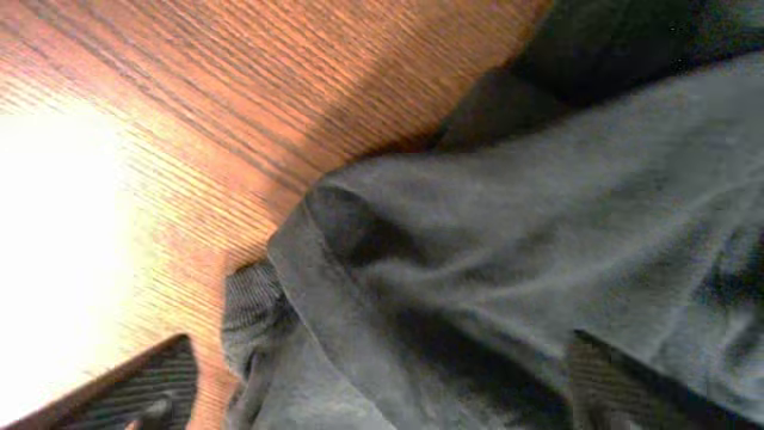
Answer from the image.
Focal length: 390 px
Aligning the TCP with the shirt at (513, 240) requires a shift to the right.
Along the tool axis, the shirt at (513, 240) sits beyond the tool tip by 54 millimeters.
